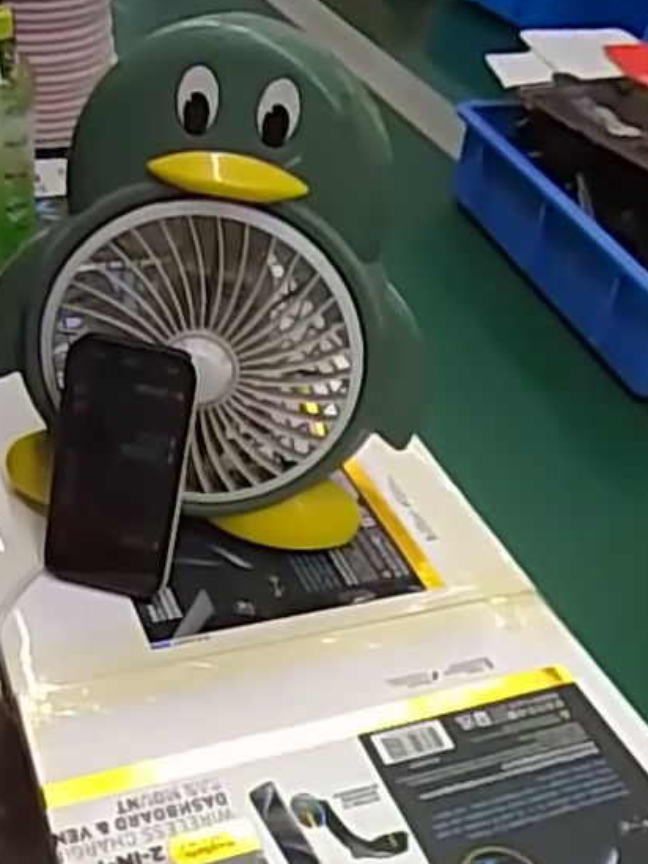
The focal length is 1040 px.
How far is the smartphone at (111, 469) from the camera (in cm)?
60.4
